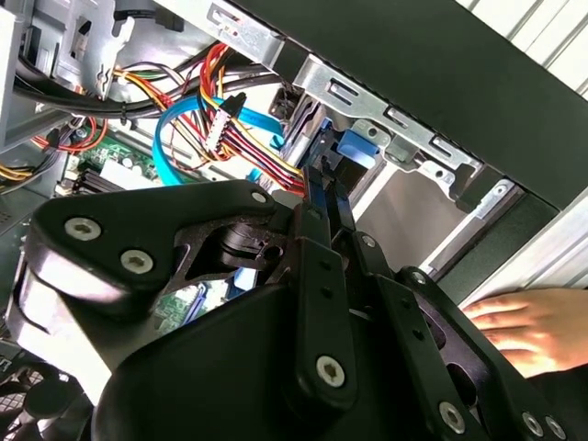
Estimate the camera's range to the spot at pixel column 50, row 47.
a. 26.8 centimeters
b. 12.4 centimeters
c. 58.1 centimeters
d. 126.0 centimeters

a

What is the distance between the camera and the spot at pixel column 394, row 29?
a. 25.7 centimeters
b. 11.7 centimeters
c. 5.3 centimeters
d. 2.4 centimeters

b

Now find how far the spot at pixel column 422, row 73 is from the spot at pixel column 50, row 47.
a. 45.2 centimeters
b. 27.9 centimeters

b

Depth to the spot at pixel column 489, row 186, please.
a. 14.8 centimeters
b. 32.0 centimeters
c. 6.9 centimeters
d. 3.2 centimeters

a

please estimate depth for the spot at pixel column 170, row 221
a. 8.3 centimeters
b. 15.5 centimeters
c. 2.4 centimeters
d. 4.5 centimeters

a

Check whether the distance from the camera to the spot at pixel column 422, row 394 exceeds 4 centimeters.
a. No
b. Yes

b

